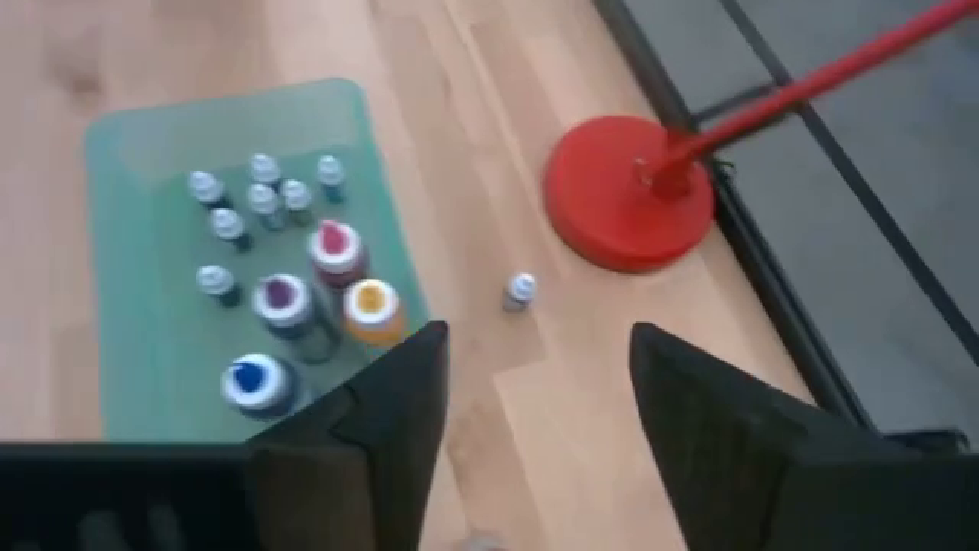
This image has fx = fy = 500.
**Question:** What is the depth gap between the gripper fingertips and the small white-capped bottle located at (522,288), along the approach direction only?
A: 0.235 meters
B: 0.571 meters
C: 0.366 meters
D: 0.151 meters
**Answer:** A: 0.235 meters

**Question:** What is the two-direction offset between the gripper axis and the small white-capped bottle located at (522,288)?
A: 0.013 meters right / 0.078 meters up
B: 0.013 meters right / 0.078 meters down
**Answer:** B: 0.013 meters right / 0.078 meters down

